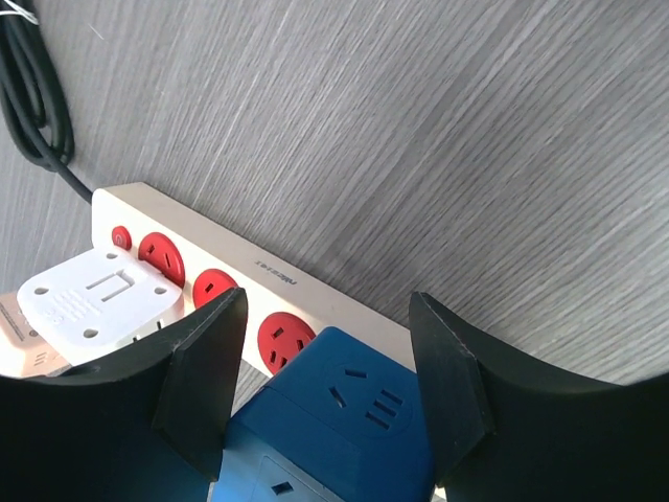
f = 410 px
- Suppose a camera move to centre the white adapter at column 100, row 300 is too small. Which side of centre will the white adapter at column 100, row 300 still be on, right or left?
Options: left | right
- left
- If grasping right here misses the plug at column 26, row 355, should the retry be further to the left or right in the camera view?
Options: left | right
- left
